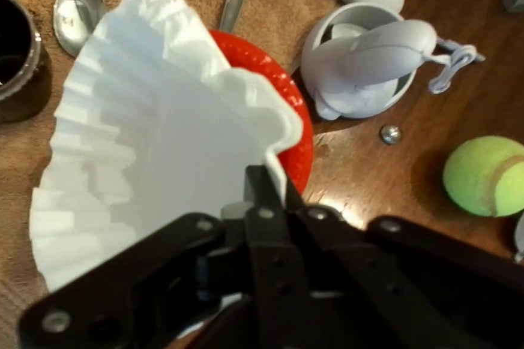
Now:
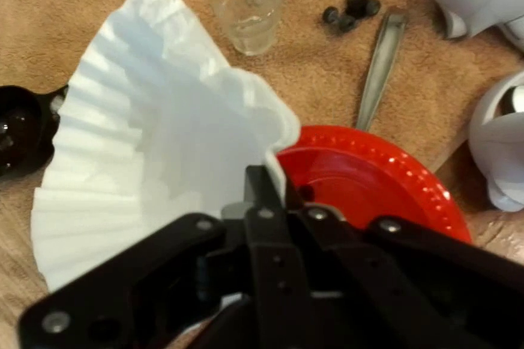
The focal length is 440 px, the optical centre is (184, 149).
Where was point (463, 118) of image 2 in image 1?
[296, 48]
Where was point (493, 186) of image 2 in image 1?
[320, 99]
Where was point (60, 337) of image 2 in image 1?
on the gripper
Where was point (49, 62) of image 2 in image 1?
out of view
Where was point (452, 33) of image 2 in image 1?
out of view
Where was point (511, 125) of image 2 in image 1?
[333, 46]
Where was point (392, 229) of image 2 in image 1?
on the gripper
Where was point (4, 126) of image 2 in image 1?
out of view
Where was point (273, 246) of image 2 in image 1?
on the gripper
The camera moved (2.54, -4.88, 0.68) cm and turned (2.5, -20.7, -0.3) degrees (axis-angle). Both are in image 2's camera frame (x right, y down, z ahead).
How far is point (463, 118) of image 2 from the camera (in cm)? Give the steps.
Same point in image 1: (296, 48)
Lens distortion: small
With the camera's turn undone = (296, 48) rotated by (-2.5, 20.7, 0.3) degrees = (490, 53)
Disparity in y = 53 - 118 = -65 px
Pixels from centre = 53 - 149 = -96 px
Depth = (focal length · move down - pixels from centre · move ahead) / disparity = (440 · (-4.88) - (-96) · 0.68) / (-65) = (-2147.2 - (-65.28)) / (-65) = -2081.92 / (-65) = 32.0 cm
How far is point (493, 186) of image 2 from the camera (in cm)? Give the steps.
Same point in image 1: (320, 99)
Lens distortion: small
With the camera's turn undone = (320, 99) rotated by (-2.5, 20.7, 0.3) degrees = (525, 111)
Disparity in y = 111 - 186 = -75 px
Pixels from centre = 111 - 149 = -38 px
Depth = (focal length · move down - pixels from centre · move ahead) / disparity = (440 · (-4.88) - (-38) · 0.68) / (-75) = (-2147.2 - (-25.84)) / (-75) = -2121.36 / (-75) = 28.3 cm
